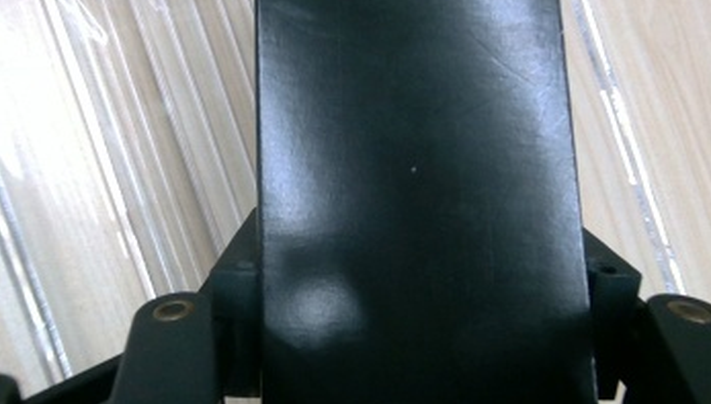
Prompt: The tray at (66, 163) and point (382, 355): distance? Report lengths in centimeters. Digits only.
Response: 15.5

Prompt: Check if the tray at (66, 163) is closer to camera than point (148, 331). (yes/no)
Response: no

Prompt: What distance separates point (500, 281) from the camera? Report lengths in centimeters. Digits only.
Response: 6.9

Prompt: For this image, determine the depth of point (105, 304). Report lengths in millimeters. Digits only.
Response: 167

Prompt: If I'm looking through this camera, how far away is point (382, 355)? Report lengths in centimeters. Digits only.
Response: 6.8

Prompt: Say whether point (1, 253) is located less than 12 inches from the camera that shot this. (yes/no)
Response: yes

